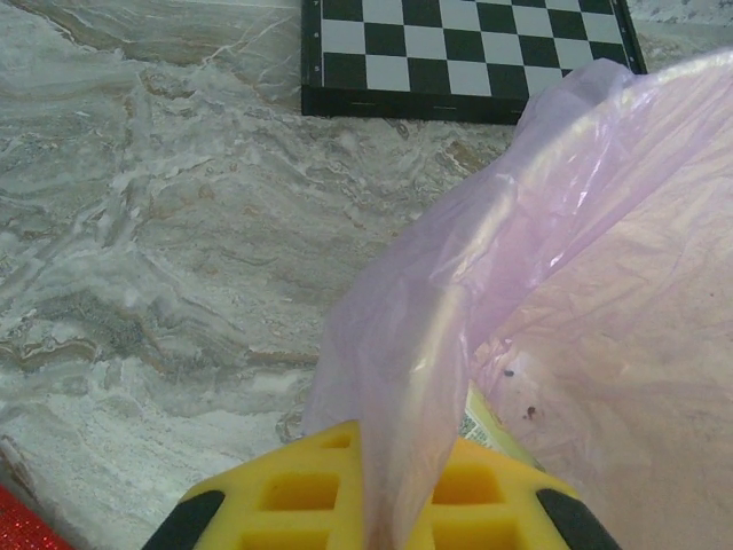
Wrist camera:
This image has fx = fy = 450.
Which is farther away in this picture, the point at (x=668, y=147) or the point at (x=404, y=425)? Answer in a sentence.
Between the point at (x=668, y=147) and the point at (x=404, y=425), the object deeper in the scene is the point at (x=668, y=147).

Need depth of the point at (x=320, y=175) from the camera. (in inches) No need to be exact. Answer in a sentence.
The picture puts the point at (x=320, y=175) at a depth of 17 in.

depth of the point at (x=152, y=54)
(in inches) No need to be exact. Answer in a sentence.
The point at (x=152, y=54) lies at roughly 17 in from the camera.

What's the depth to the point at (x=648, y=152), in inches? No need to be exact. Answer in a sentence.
The point at (x=648, y=152) lies at roughly 5 in from the camera.

